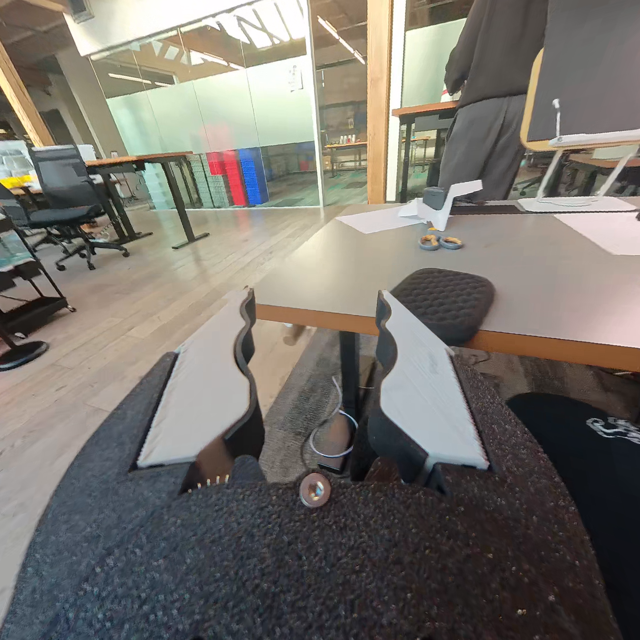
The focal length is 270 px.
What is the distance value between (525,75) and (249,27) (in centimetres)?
395.7

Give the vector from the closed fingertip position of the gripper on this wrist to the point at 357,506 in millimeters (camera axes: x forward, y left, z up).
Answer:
(-103, -7, -49)

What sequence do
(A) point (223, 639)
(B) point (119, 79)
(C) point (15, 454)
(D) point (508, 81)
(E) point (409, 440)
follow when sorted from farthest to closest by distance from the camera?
(B) point (119, 79) → (D) point (508, 81) → (C) point (15, 454) → (E) point (409, 440) → (A) point (223, 639)

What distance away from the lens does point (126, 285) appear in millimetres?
2341

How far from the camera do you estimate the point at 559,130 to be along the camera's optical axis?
0.649 metres

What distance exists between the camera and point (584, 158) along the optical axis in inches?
69.33

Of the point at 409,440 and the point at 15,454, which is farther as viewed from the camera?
the point at 15,454

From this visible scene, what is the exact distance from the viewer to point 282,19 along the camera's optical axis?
3.359m

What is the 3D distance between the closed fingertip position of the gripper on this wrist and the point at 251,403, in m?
0.089

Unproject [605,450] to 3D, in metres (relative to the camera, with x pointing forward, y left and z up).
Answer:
(0.338, -0.360, -0.165)

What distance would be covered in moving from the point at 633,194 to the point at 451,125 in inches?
88.07

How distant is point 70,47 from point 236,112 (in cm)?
327.2

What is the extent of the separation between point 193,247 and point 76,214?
3.407 ft

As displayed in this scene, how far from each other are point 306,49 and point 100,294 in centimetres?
383.2

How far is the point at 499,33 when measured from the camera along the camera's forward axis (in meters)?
1.255

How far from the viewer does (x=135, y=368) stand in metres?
1.380

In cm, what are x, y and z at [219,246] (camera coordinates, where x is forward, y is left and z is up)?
(307.4, 114.7, 83.8)

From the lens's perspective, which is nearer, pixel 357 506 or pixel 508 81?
pixel 357 506

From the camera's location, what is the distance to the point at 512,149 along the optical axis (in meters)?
1.471

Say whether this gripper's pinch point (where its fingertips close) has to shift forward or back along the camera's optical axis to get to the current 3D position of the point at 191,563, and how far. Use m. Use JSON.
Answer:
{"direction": "back", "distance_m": 0.110}

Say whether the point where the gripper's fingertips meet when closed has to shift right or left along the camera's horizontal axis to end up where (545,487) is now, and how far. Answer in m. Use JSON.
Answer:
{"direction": "right", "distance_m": 0.047}

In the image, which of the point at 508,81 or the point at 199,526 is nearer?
the point at 199,526

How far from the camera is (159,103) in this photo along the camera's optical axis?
4.395 metres

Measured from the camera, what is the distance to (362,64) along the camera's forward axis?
353.0cm

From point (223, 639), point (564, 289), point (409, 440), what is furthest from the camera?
point (564, 289)

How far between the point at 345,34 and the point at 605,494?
4997mm

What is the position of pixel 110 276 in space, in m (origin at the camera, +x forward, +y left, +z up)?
(2.570, 2.005, 0.416)
